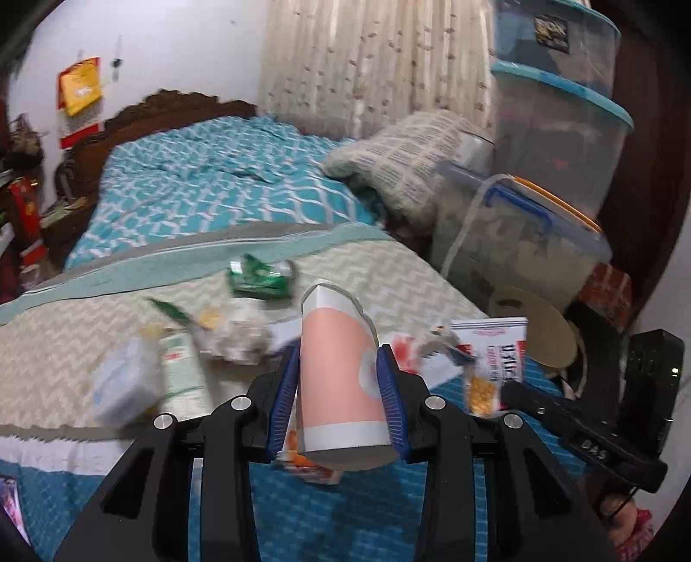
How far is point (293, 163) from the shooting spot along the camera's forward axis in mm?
1027

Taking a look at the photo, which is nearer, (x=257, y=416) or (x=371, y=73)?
(x=257, y=416)

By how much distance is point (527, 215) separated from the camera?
414mm

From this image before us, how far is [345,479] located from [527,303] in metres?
0.524

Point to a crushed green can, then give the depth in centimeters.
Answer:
(258, 277), 37.9 centimeters

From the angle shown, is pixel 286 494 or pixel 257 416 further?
pixel 286 494

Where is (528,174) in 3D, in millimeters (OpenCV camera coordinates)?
(431, -265, 446)

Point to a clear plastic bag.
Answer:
(125, 381)

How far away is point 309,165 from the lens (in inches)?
37.09

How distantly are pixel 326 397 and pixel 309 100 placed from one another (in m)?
1.994

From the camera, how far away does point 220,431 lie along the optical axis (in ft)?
0.199

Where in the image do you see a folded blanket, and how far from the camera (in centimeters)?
[406,160], 64.5 centimeters

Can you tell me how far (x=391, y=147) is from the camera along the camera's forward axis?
67.8 centimetres

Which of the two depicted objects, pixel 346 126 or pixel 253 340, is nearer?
pixel 253 340

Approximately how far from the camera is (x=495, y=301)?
18.50 inches

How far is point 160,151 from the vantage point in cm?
127.0

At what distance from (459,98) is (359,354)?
133.5 cm

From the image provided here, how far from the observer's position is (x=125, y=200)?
2.338 feet

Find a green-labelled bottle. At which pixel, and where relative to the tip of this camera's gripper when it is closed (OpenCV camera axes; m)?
[179,372], offset (-0.143, 0.038, 0.068)

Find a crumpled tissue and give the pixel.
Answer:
[237,333]

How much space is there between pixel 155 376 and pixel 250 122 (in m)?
2.245

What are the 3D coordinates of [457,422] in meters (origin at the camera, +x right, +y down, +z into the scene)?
(0.035, 0.039, 0.066)
